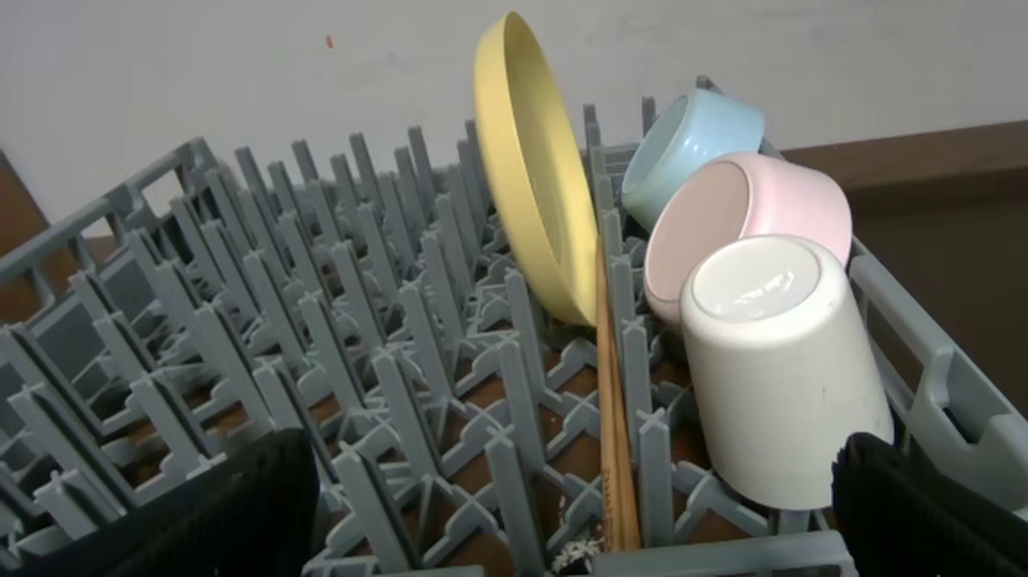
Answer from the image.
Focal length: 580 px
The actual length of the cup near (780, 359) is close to 103 millimetres.
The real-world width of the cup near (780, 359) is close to 62 millimetres.
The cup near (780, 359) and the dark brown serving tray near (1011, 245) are 344 millimetres apart.
